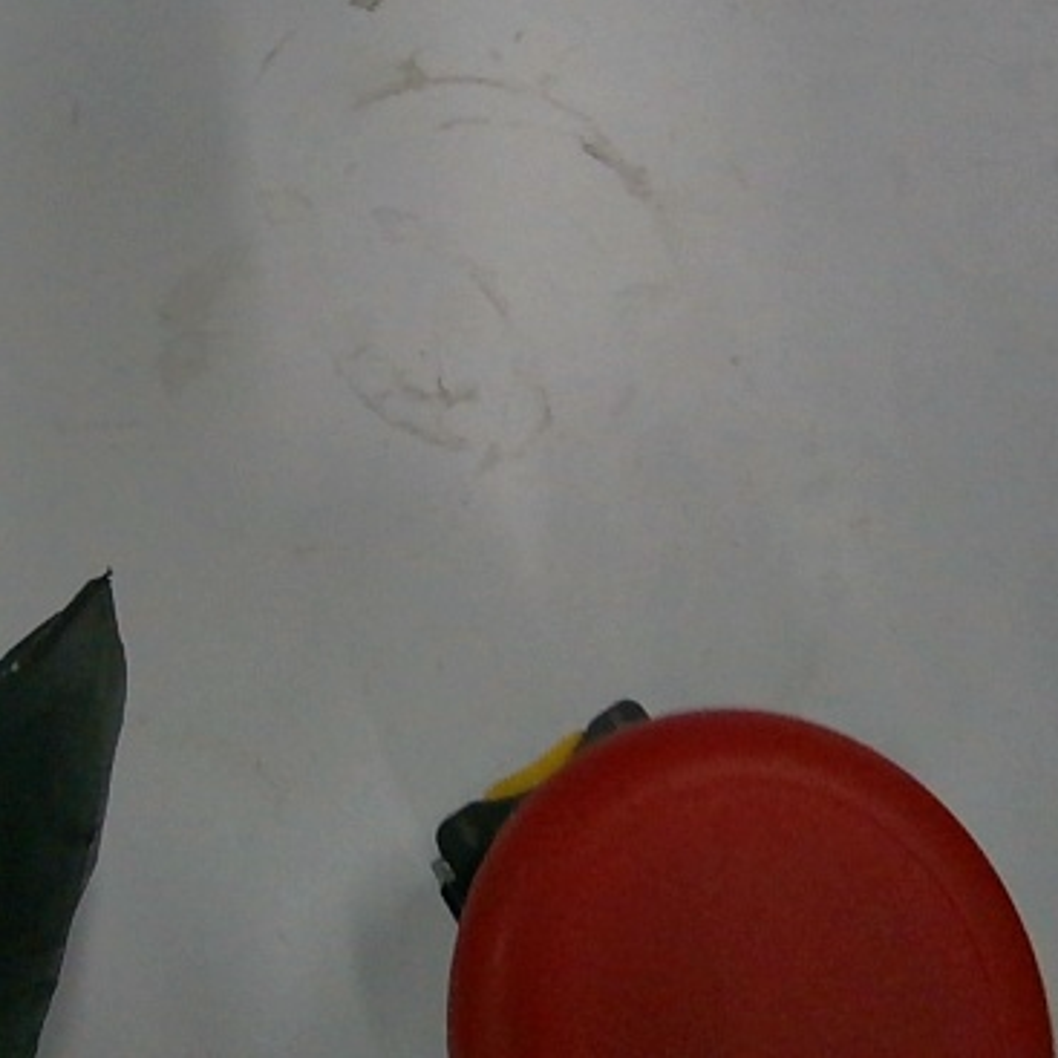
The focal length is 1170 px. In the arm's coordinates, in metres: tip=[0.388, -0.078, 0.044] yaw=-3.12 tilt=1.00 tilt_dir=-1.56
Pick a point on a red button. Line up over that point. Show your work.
Red button: pixel (748, 900)
Going straight down, the gripper lands at: (560, 749)
Gap right in the image ≈ 0.008 m
Gap up in the image ≈ -0.021 m
Image right, in the arm's axes = (cos(yaw), sin(yaw)) = (cos(-3.12), sin(-3.12)) = (-1.000, -0.022)
Image up, in the arm's axes = (-sin(yaw), cos(yaw)) = (0.022, -1.000)
Move = gap right × image right + gap up × image up = 0.008 × (-1.000, -0.022) + (-0.021) × (0.022, -1.000) = (-0.008, 0.021) m
Goal = tip + move = (0.388, -0.078) + (-0.008, 0.021) = (0.380, -0.057) m
Length of the move = √((-0.008)² + 0.021²) = 0.022 m
Lined up before moving (within 0.02 m)? 0.022 ≥ 0.02, so no
